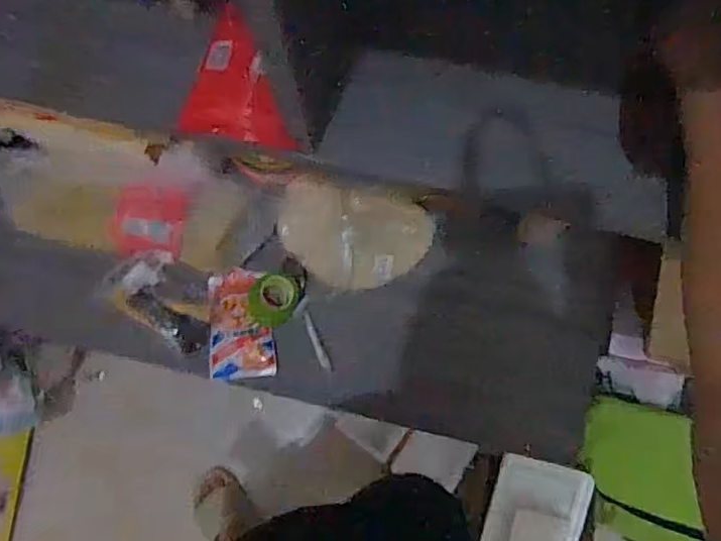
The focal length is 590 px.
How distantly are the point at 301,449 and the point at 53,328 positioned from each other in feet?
1.96

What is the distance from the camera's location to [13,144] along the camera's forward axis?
0.86m

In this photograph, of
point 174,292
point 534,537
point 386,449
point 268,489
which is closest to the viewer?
point 174,292

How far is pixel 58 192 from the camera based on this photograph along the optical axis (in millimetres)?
937

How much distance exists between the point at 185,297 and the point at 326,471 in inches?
23.61

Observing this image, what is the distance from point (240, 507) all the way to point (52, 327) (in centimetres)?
57.1

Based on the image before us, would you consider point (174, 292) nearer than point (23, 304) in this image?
Yes

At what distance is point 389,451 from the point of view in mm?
1165

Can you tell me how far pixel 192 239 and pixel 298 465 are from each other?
645mm

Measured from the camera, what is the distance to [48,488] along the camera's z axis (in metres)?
1.36

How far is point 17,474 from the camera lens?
1289 mm

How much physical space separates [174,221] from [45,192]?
228 millimetres

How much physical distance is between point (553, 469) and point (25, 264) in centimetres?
109.6

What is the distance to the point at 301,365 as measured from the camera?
896mm

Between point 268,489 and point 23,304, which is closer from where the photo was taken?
point 23,304

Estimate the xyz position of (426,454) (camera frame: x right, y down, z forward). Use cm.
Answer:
(12.7, 35.9, 114.6)

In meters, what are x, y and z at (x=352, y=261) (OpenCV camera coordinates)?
(-0.012, -0.013, 0.872)

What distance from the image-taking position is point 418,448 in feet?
3.77

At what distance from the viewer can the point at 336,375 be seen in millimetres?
903

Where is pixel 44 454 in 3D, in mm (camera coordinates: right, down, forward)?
(-709, 413, 1318)

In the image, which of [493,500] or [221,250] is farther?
[493,500]

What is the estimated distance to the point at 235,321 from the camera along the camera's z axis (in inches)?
34.52

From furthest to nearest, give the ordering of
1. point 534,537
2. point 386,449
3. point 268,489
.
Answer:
point 268,489
point 386,449
point 534,537
